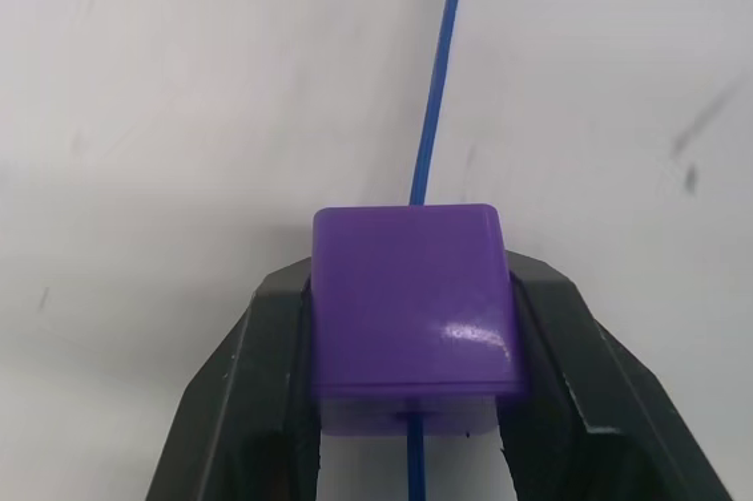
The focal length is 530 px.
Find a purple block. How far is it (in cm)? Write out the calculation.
Position in the image: (413, 310)
Opposite edges: (313, 327), (513, 321)
Span in the image = √((513 - 313)² + (327 - 321)²) = 200 px
Real span ≈ 2.8 cm
Distance = focal length × real span / span in the image = 530 × 2.8 / 200 = 7.4 cm
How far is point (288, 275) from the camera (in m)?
0.084
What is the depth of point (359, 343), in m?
0.074
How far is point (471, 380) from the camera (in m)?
0.071
